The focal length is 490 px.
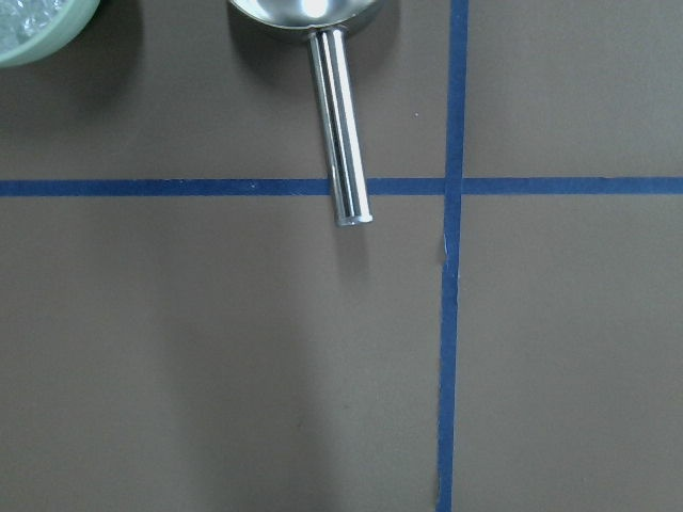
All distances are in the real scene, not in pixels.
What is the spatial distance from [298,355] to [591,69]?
0.784 feet

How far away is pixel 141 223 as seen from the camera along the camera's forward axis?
11.70 inches

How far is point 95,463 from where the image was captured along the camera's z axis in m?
0.320

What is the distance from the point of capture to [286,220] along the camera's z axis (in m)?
0.295

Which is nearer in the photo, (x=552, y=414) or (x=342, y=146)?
(x=342, y=146)

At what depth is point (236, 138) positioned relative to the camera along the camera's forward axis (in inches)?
11.36

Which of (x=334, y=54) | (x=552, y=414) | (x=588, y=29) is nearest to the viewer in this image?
(x=334, y=54)

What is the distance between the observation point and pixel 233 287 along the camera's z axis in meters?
0.301

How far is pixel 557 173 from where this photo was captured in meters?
0.287

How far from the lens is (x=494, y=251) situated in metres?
0.294

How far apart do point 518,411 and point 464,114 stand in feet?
0.604

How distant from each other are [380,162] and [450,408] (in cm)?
15.8

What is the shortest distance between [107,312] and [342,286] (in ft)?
0.481

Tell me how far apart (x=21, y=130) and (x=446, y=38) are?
0.253 m

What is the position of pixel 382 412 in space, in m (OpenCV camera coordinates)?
(0.025, 0.099, 0.310)

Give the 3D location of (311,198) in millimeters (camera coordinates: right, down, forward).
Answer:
(-19, -33, 293)

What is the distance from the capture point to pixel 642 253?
0.292m

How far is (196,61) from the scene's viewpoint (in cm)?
28.3

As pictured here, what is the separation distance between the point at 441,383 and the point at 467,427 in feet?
0.110

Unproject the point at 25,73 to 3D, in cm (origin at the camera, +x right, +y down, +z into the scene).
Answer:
(-18.5, -10.6, 28.6)

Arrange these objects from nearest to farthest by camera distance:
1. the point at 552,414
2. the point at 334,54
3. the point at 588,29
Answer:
the point at 334,54, the point at 588,29, the point at 552,414

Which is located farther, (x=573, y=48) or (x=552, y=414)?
(x=552, y=414)

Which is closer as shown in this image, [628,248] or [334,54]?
[334,54]
